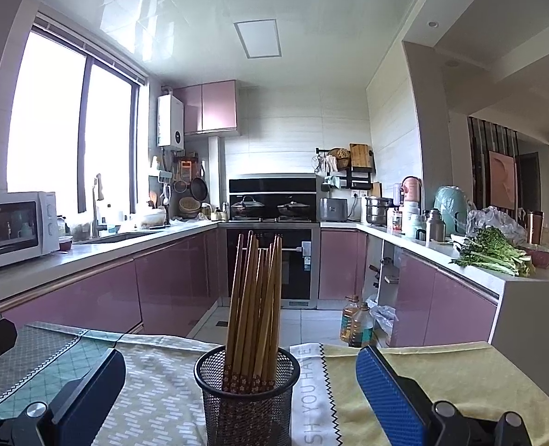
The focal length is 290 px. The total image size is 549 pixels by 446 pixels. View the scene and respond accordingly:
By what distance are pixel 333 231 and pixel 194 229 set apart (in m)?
1.164

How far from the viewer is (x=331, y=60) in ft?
7.450

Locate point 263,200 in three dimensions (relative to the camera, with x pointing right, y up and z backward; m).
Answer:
(-0.102, 0.217, -2.752)

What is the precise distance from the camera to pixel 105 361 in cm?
8.4

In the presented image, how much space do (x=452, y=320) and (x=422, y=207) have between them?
3.613 ft

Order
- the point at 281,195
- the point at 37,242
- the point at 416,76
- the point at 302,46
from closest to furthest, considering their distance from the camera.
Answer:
the point at 37,242
the point at 416,76
the point at 302,46
the point at 281,195

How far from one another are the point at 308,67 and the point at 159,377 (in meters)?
2.776

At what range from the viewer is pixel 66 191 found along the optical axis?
1.466 m

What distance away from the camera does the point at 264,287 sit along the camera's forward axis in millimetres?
276

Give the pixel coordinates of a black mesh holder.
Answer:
(249, 410)

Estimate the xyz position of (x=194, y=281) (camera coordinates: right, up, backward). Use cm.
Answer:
(-56.8, -41.0, -192.9)

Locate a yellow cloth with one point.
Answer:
(476, 384)

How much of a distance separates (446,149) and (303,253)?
1.466 meters

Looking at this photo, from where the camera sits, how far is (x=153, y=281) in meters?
1.313

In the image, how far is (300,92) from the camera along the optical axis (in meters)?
2.918

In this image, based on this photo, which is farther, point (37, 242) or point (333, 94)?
point (333, 94)

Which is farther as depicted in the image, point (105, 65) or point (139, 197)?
point (139, 197)

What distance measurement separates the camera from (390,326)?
1463 millimetres

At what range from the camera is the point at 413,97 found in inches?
66.02
